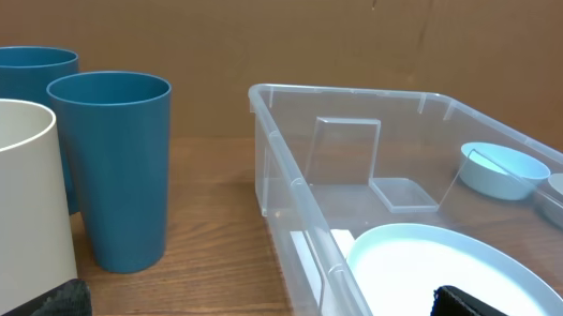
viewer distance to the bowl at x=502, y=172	370 mm.
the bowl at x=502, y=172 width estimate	55 mm.
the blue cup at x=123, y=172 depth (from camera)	266 mm.
